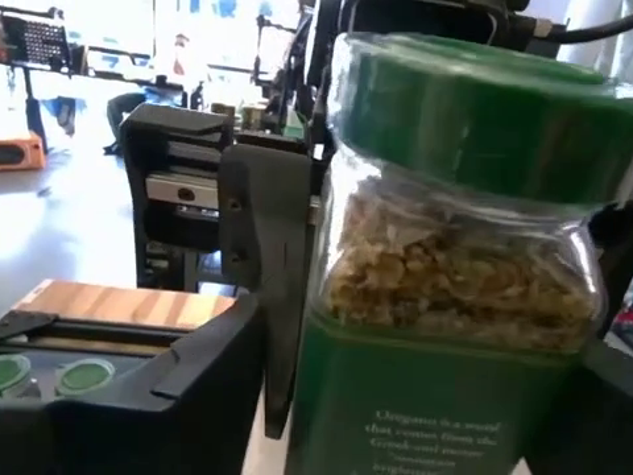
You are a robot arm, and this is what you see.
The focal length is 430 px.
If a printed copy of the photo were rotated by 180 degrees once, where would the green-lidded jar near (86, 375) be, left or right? right
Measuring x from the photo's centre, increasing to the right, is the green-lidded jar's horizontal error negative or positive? negative
